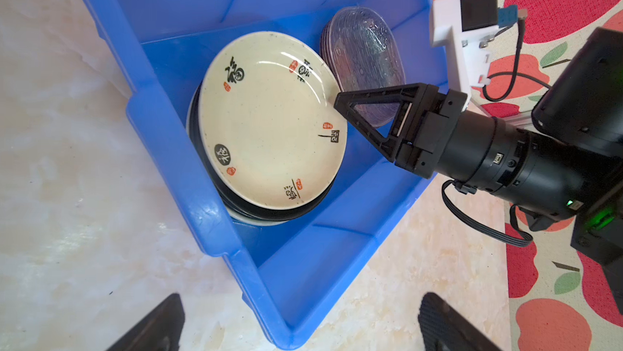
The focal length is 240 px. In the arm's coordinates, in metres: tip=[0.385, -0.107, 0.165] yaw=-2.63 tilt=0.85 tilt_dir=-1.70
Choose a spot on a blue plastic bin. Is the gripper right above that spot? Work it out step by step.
Blue plastic bin: at (171, 3)
Where the gripper would land: (245, 275)
Offset right in the image ≈ -0.048 m
Offset up in the image ≈ 0.172 m
Image right, in the arm's axes = (cos(yaw), sin(yaw)) = (cos(-2.63), sin(-2.63)) = (-0.872, -0.490)
Image up, in the arm's axes = (-sin(yaw), cos(yaw)) = (0.490, -0.872)
Move = offset right × image right + offset up × image up = -0.048 × (-0.872, -0.490) + 0.172 × (0.490, -0.872) = (0.126, -0.126) m
New position = tip + move = (0.385, -0.107) + (0.126, -0.126) = (0.511, -0.233) m
Length of the move = √(0.126² + (-0.126)²) = 0.178 m
Lined up (within 0.02 m)? 0.178 ≥ 0.02, so no
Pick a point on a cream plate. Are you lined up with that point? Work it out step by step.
Cream plate: at (273, 129)
Where the gripper would land: (245, 275)
Offset right in the image ≈ 0.050 m
Offset up in the image ≈ 0.109 m
Image right, in the arm's axes = (cos(yaw), sin(yaw)) = (cos(-2.63), sin(-2.63)) = (-0.872, -0.490)
Image up, in the arm's axes = (-sin(yaw), cos(yaw)) = (0.490, -0.872)
Move = offset right × image right + offset up × image up = 0.050 × (-0.872, -0.490) + 0.109 × (0.490, -0.872) = (0.010, -0.120) m
New position = tip + move = (0.385, -0.107) + (0.010, -0.120) = (0.395, -0.227) m
Length of the move = √(0.010² + (-0.120)²) = 0.120 m
Lined up (within 0.02 m)? 0.120 ≥ 0.02, so no
